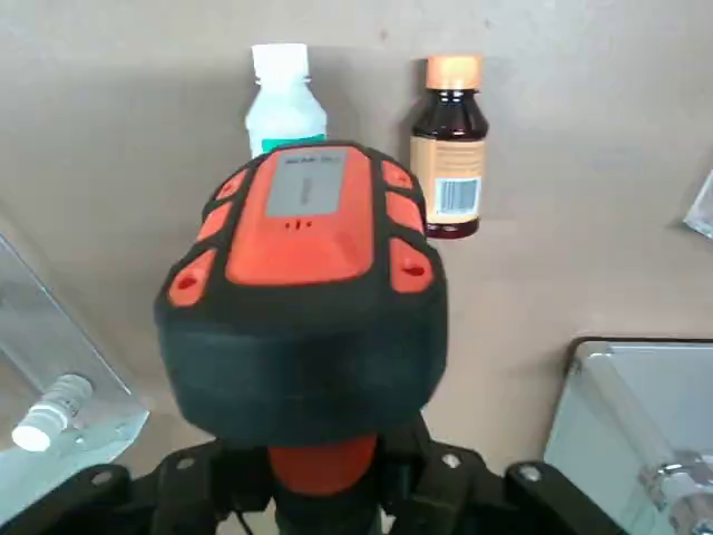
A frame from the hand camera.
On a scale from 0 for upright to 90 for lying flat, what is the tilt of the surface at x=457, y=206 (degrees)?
about 85 degrees
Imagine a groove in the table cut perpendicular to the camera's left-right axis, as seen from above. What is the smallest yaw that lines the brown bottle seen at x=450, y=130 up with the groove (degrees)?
about 4 degrees
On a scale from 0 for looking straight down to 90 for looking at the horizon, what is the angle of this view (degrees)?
about 28 degrees
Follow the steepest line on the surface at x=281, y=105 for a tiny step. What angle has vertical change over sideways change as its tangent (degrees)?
about 28 degrees
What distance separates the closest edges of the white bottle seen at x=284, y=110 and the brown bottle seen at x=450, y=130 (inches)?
about 1.9 inches
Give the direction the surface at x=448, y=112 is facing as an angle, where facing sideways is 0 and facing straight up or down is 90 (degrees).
about 63 degrees
